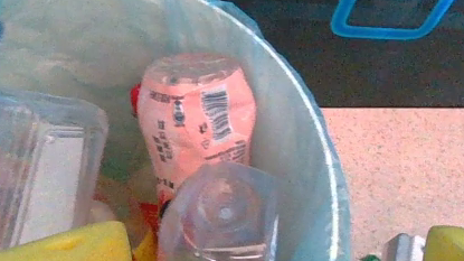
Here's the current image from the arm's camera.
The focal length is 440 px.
Along the gripper's forward direction, how far do the fingertips have left to the bottle at column 218, row 227? Give it in cm.
Answer:
6.8
how far left or right do the fingers have to go to be in line with the bottle at column 218, row 227
Give it in cm.
Answer:
left by 2.4
